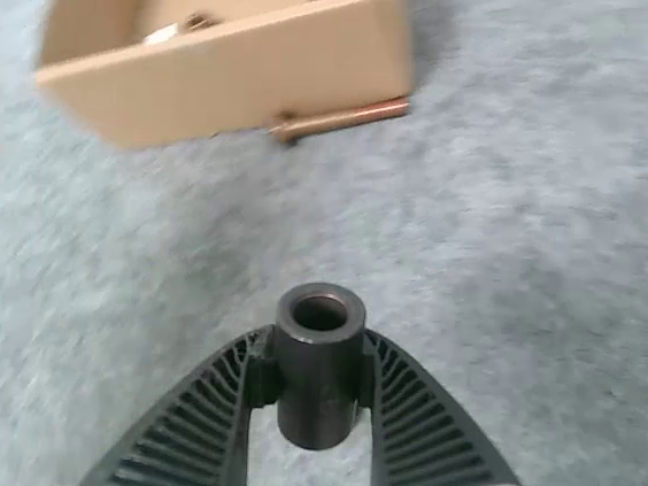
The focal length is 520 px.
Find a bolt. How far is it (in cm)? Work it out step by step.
Position in the image: (341, 120)
Edges: (269, 131), (405, 112)
Size in pixels = √((405 − 269)² + (131 − 112)²) = 137 px
Physical size ≈ 7.3 cm
Distance from the camera = focal length × physical size / size in pixels = 520 × 7.3 / 137 = 27.7 cm
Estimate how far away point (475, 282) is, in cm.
22.8
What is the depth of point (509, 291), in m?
0.222
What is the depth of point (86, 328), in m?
0.275
